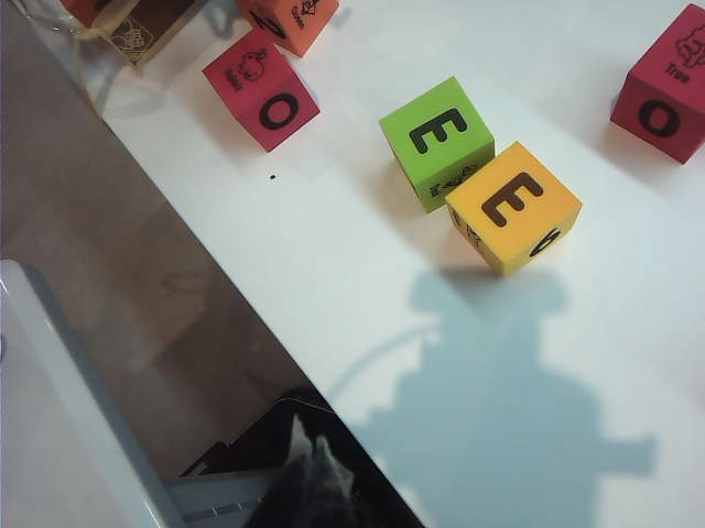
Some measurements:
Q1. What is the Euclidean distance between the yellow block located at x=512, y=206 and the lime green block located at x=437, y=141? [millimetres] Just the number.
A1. 58

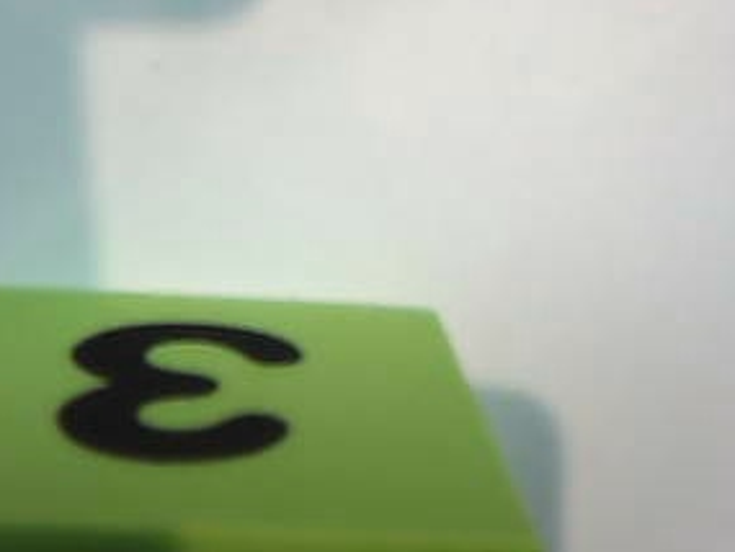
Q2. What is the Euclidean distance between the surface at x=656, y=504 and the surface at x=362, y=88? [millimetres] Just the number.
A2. 58

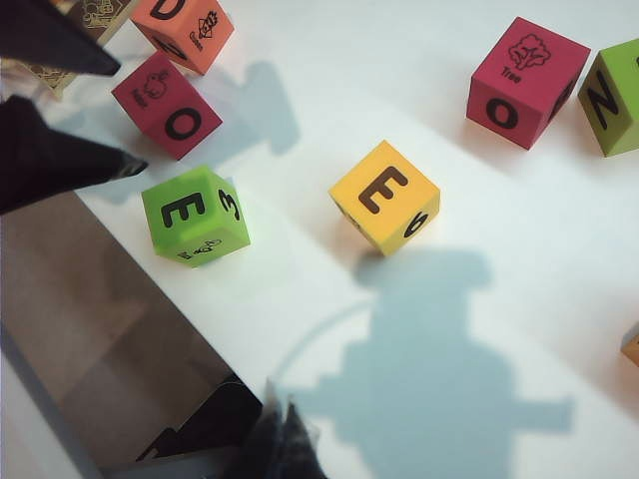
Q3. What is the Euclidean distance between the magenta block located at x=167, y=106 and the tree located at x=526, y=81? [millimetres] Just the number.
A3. 247

